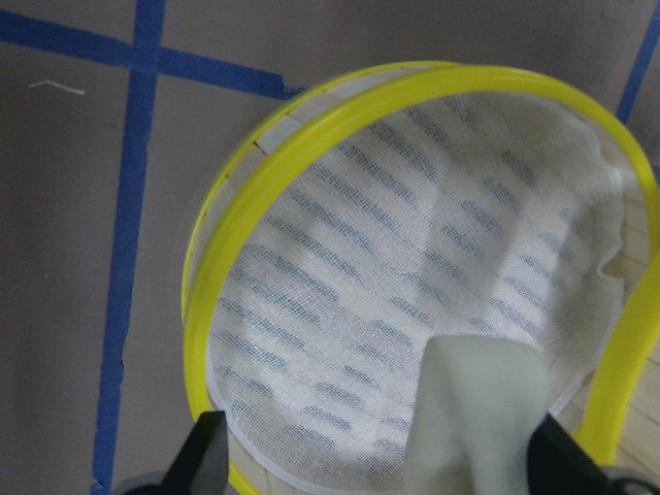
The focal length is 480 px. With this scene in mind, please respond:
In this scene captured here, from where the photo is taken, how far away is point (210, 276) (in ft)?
0.52

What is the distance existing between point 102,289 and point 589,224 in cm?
23.3

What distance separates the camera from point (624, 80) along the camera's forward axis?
255 millimetres

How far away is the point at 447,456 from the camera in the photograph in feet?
0.50

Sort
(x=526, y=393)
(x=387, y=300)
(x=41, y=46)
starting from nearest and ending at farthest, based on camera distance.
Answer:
(x=526, y=393) → (x=41, y=46) → (x=387, y=300)

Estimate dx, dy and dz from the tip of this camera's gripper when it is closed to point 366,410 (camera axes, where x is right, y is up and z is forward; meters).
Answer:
(0.004, -0.025, 0.082)

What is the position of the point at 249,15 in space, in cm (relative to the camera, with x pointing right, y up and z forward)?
(-3.4, 9.2, 18.9)

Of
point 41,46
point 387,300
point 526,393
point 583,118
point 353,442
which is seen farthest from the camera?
point 353,442

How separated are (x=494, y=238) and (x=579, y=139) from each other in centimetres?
5.6

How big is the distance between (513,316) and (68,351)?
0.22 metres

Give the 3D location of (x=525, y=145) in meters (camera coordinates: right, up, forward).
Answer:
(0.085, 0.045, 0.213)

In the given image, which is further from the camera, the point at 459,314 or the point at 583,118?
the point at 459,314

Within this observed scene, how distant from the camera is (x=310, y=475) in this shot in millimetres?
240

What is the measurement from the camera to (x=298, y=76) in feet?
0.67

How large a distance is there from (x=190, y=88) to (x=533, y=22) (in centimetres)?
16.3

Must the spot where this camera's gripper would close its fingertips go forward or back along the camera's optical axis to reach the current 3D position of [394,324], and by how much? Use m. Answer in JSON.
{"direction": "forward", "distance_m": 0.068}

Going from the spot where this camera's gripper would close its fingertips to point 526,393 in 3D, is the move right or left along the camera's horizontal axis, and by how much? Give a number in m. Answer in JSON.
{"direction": "right", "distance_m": 0.044}

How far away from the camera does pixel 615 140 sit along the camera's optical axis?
0.20m

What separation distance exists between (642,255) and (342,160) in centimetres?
15.2

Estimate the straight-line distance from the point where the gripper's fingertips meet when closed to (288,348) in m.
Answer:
0.07

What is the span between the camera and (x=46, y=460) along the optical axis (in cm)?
23.0

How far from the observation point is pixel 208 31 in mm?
187

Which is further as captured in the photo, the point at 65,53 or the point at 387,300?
the point at 387,300

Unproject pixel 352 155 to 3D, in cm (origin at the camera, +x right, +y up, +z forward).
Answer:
(0.7, 3.7, 19.3)

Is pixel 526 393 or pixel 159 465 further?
pixel 159 465

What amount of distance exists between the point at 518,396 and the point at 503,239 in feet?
0.35

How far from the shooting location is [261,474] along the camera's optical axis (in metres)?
0.22
